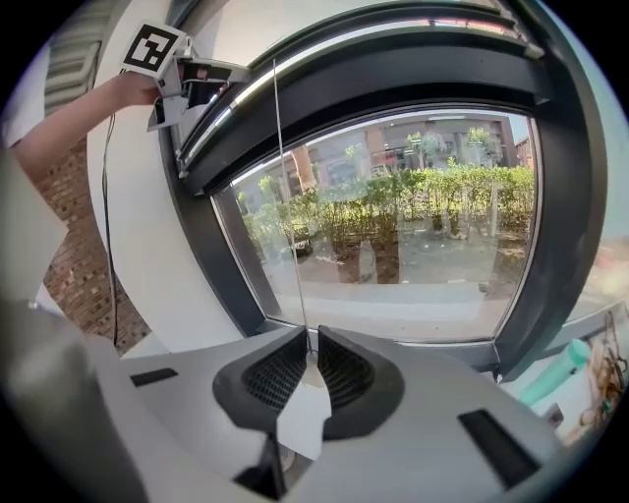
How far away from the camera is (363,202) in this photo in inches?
12.03

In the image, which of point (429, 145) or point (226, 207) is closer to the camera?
point (429, 145)

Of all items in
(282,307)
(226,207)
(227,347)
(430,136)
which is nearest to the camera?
(227,347)

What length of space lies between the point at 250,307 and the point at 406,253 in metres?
0.583

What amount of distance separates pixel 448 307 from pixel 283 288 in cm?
53.5

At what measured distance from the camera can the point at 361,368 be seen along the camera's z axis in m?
0.061

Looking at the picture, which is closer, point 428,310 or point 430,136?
point 430,136

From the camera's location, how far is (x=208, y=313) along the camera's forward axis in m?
0.454

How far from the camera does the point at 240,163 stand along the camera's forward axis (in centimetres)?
30.2

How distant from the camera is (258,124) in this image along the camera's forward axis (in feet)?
0.655

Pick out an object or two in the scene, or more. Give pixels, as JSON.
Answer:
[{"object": "thin cord", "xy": [291, 227]}]

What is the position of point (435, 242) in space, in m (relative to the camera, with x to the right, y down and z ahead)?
(0.264, -0.024, 0.269)

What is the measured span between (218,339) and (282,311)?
0.279m

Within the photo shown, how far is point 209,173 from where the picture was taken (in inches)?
11.86

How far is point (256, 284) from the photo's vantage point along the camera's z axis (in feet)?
1.892

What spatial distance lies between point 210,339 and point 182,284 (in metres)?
0.234

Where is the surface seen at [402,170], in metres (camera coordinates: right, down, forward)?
(0.170, -0.158, 0.239)

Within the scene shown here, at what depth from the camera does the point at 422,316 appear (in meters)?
0.353
